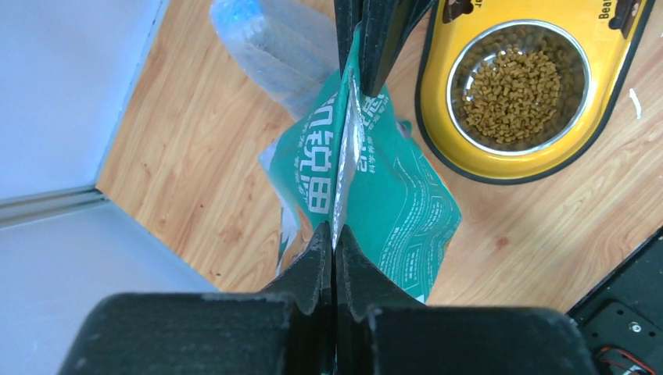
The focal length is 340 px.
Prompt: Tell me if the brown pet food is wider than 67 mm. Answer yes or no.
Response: Yes

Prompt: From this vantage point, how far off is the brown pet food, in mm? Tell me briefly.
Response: Along the camera's viewing axis, the brown pet food is 382 mm out.

